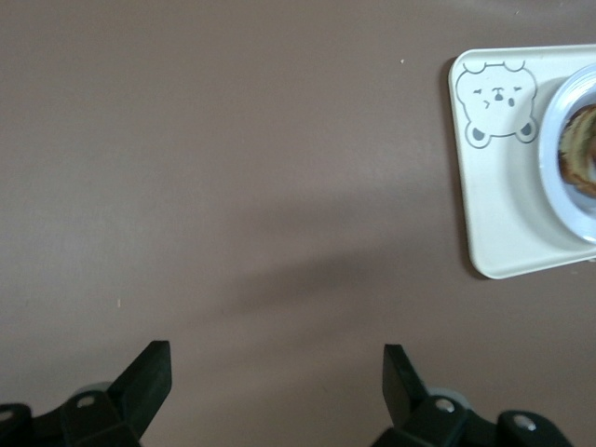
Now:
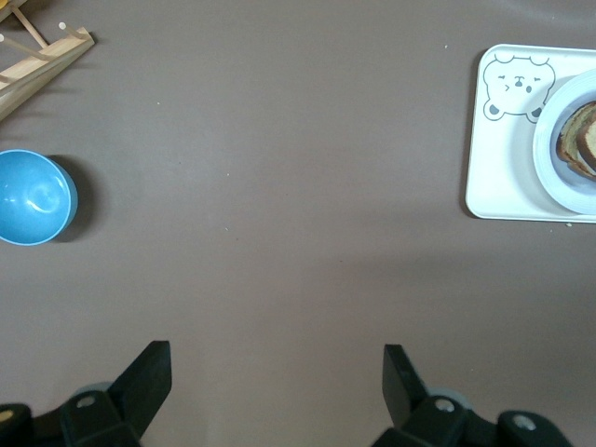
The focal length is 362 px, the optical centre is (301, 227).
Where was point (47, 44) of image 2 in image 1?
out of view
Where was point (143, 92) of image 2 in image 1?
out of view
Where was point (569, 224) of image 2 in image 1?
[592, 260]
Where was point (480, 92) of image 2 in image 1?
[458, 114]
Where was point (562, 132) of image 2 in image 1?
[562, 150]
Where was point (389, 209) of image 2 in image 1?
[375, 296]
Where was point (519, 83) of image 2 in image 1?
[499, 96]
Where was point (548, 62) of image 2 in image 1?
[524, 67]
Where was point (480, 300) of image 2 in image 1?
[516, 387]
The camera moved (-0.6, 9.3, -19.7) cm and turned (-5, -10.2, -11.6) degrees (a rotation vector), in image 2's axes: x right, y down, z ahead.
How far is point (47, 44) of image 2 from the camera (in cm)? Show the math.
Same point in image 1: out of view, so can't triangulate
Estimated depth ≈ 52.9 cm
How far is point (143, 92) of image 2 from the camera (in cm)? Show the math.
Same point in image 1: out of view, so can't triangulate
Estimated depth ≈ 54.2 cm
